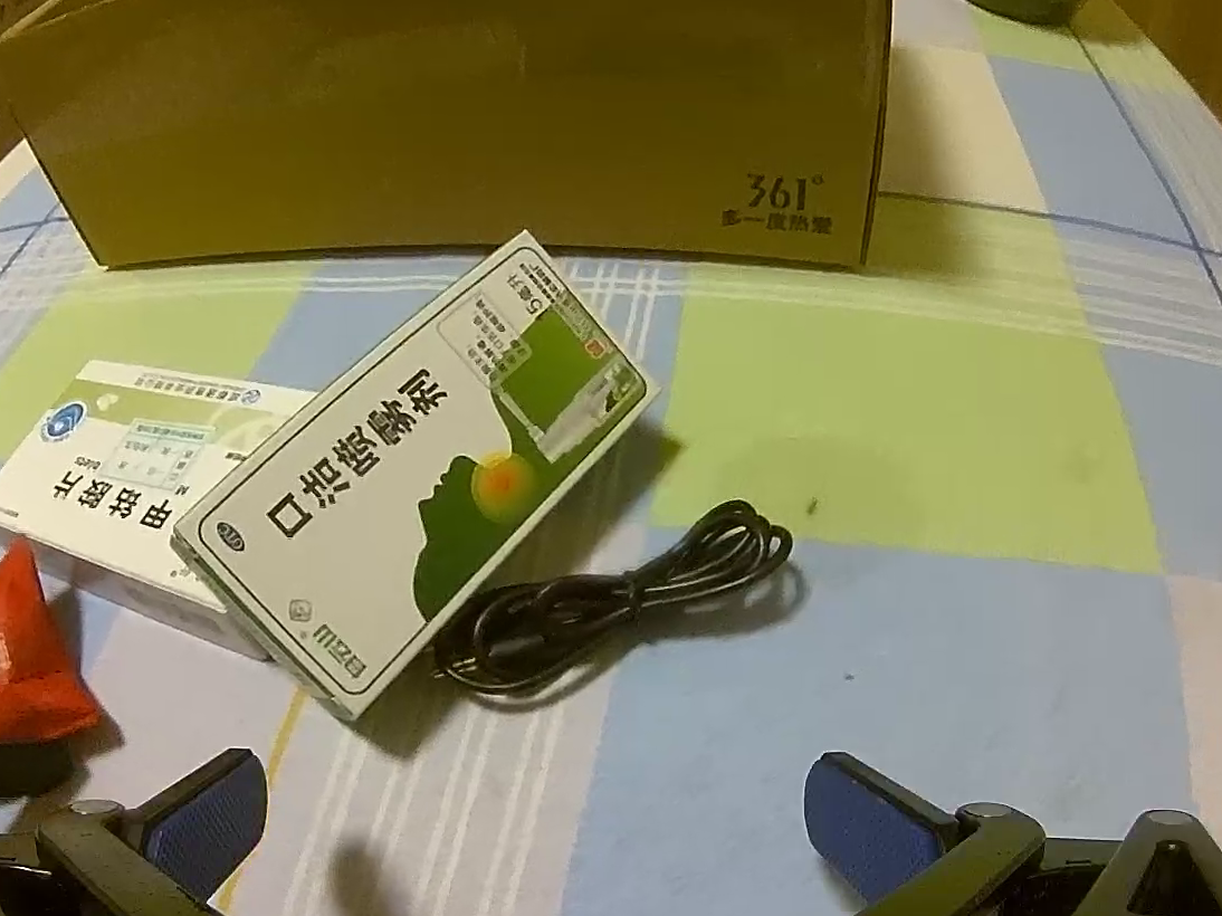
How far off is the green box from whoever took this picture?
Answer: Roughly 18.3 cm
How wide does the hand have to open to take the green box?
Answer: Roughly 5.5 cm
